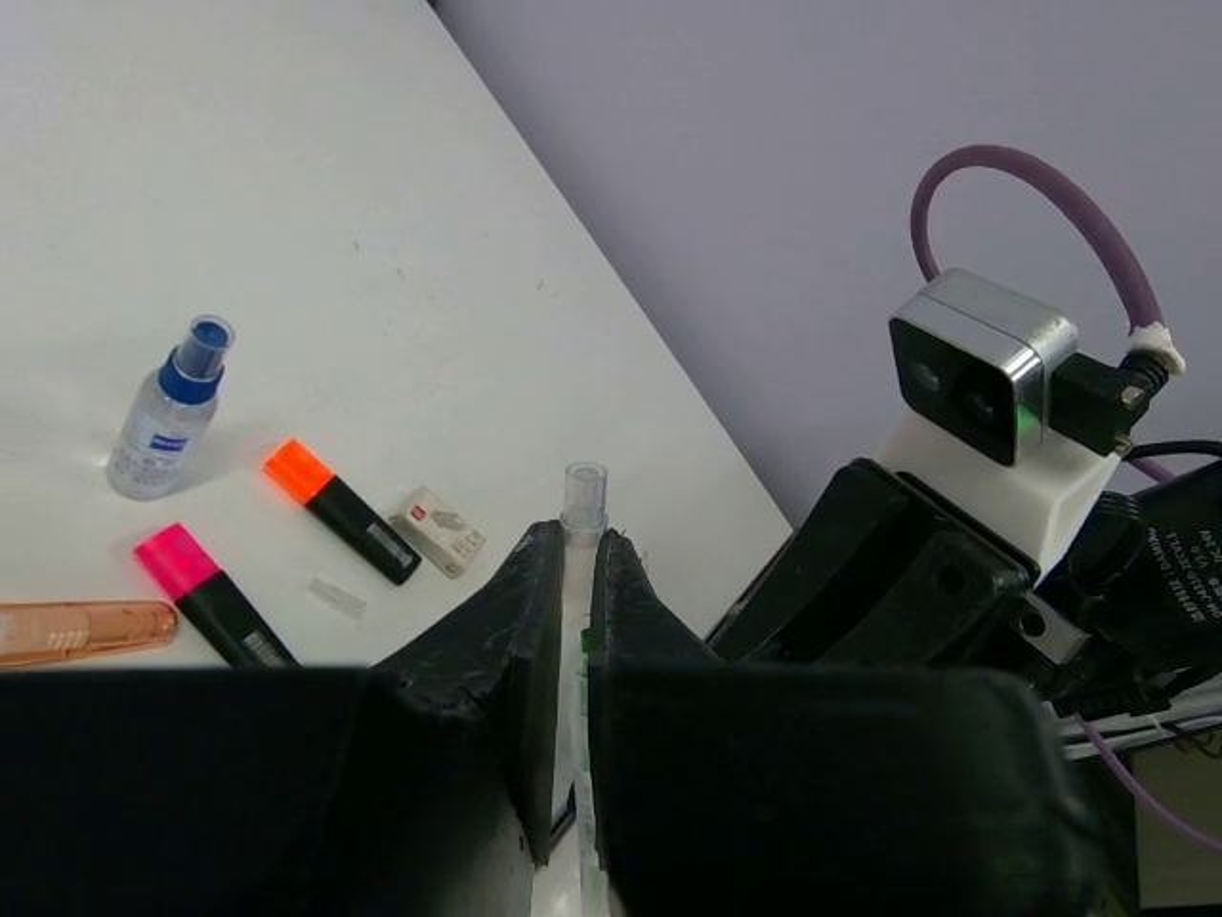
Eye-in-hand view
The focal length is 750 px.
how long is the thing, the white eraser at 430,526
Round it. 5 centimeters
Compare the depth of the orange highlighter at 294,467 and the blue-capped bottle at 176,400. Which is farther? the orange highlighter
Find the true width of the white eraser at 430,526. Round it. 3 centimeters
distance camera the white eraser at 430,526
Round it. 46 centimeters
